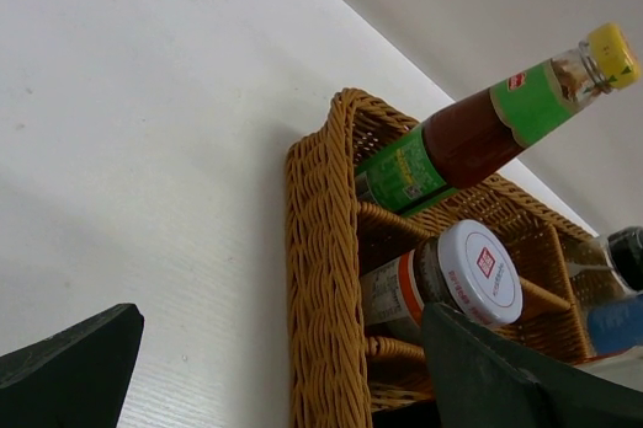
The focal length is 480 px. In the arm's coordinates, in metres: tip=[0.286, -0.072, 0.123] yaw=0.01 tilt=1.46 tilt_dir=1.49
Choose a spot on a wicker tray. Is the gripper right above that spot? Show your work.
Wicker tray: pixel (350, 374)
Where the gripper would land: (139, 395)
Error right in the picture ≈ 0.078 m
Error up in the picture ≈ 0.009 m
Picture right, in the arm's axes = (cos(yaw), sin(yaw)) = (cos(0.01), sin(0.01)) = (1.000, 0.010)
Picture up, in the arm's axes = (-sin(yaw), cos(yaw)) = (-0.010, 1.000)
Move = error right × picture right + error up × picture up = 0.078 × (1.000, 0.010) + 0.009 × (-0.010, 1.000) = (0.078, 0.010) m
Goal = tip + move = (0.286, -0.072) + (0.078, 0.010) = (0.364, -0.062) m
Length of the move = √(0.078² + 0.010²) = 0.079 m
Lined up (within 0.02 m)? 0.079 ≥ 0.02, so no
